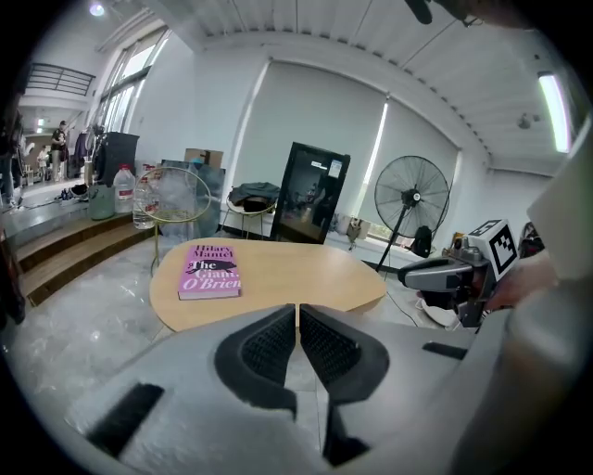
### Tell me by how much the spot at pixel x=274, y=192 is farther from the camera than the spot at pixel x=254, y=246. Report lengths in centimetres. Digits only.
82

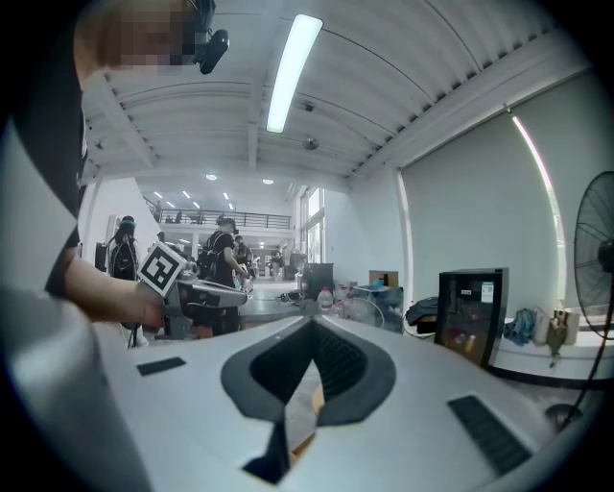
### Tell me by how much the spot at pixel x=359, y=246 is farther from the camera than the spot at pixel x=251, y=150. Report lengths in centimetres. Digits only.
87

